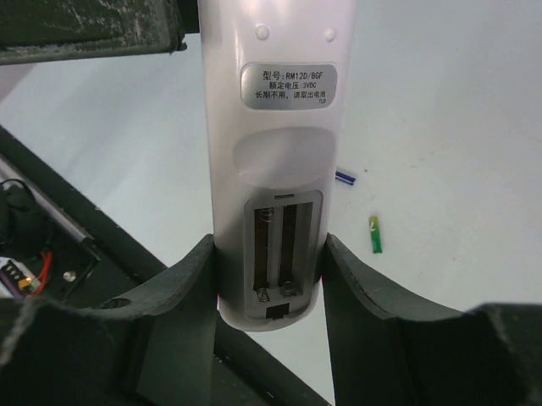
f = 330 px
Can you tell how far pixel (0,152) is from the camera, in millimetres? 536 millimetres
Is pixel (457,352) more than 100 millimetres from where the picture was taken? No
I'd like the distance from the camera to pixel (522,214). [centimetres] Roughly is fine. 37 centimetres
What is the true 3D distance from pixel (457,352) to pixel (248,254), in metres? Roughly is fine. 0.08 metres
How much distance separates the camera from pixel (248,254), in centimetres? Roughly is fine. 12 centimetres
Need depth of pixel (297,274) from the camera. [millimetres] 128 millimetres
